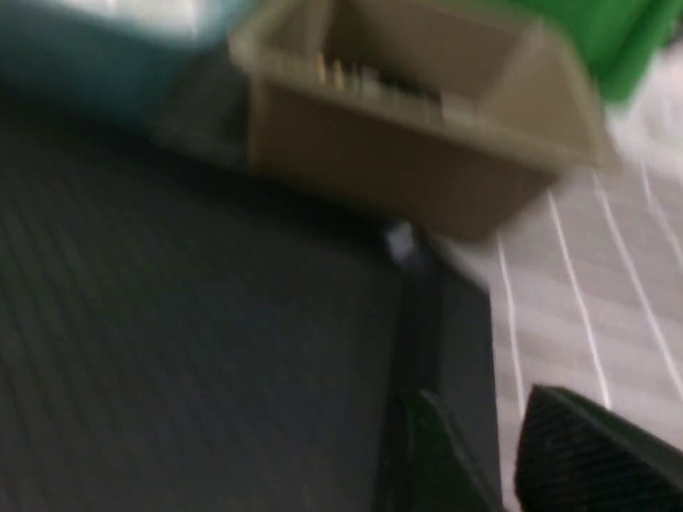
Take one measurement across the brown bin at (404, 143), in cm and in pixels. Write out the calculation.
Real size: about 22.0 cm
Opposite edges: (249, 120), (604, 120)
Size in the image = 604 - 249 = 355 px
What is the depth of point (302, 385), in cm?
28.9
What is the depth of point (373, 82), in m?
0.59
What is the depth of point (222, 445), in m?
0.25
